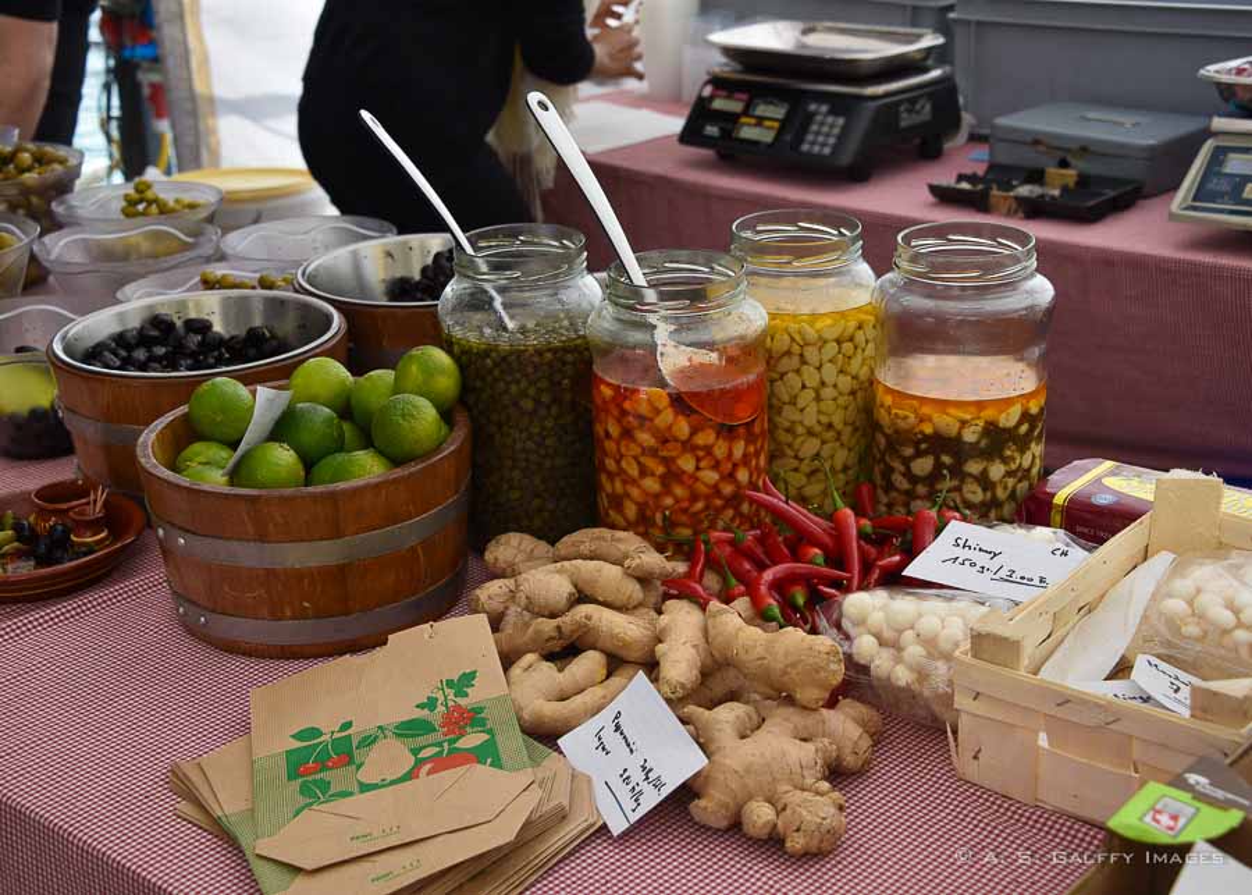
Operator: Checking: how far is the wooden bucket with metal band located at 310,549 from my camera right now?
Robot: ~149 cm
Operator: Give me the depth of the jar of pickled green peppercorn located at 526,377.
Robot: ~159 cm
Operator: How far does the camera sit from the stainless steel bowl located at 216,309?
Robot: ~182 cm
Operator: So how far away from us is the jar of pickled yellow beans located at 960,369 in this picture?
Robot: ~158 cm
Operator: whether pixel 1013,377 is farther from the viewer than pixel 29,404
True or false?
Robot: False
Operator: What's the distance from my viewpoint to the bunch of red chilies?
Robot: ~152 cm
